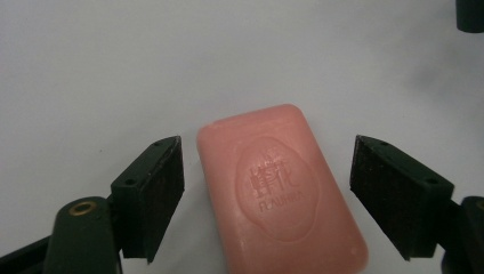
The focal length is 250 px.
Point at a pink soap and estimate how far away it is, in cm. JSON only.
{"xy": [288, 230], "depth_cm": 9.2}
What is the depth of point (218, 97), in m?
0.153
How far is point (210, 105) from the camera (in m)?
0.150
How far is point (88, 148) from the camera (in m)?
0.136
